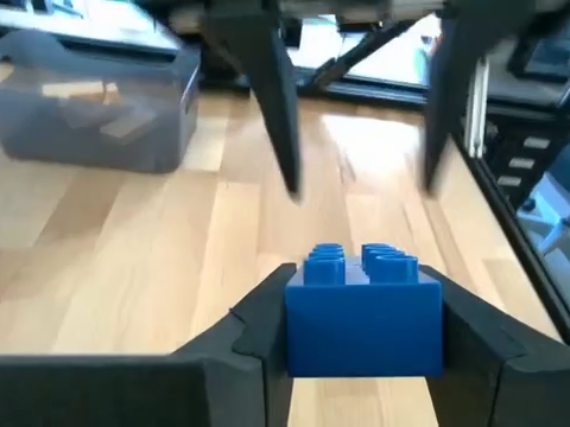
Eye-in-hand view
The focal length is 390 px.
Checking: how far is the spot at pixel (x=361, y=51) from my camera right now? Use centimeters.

roughly 55.9 centimeters

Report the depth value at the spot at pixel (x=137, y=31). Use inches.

roughly 25.1 inches

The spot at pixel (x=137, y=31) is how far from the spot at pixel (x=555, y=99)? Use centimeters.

roughly 73.8 centimeters

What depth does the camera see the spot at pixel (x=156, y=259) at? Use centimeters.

roughly 35.5 centimeters

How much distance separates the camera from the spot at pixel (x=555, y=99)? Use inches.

roughly 26.0 inches

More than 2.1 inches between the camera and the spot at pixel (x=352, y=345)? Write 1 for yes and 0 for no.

1

